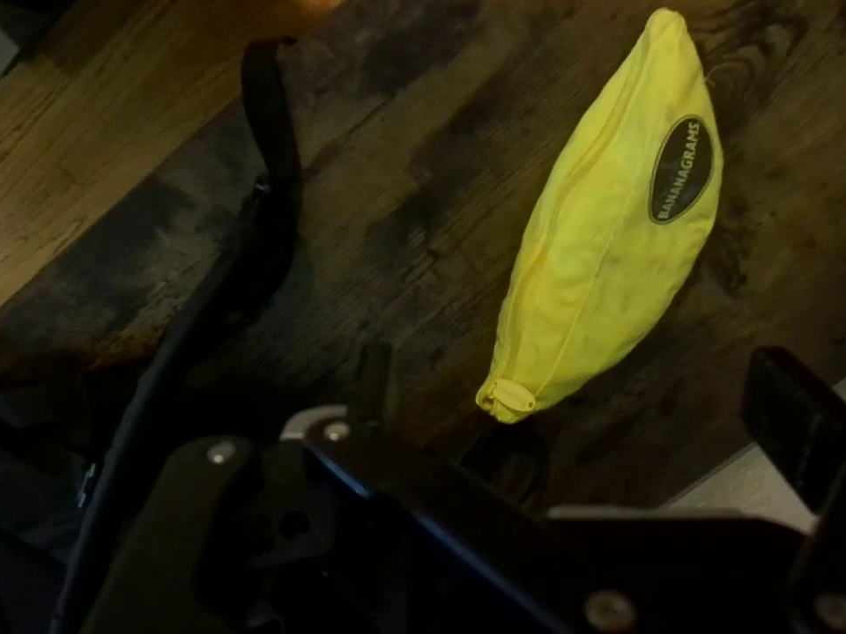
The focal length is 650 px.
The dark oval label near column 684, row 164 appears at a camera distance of 30.5 cm.
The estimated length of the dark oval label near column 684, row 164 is 4.9 cm.
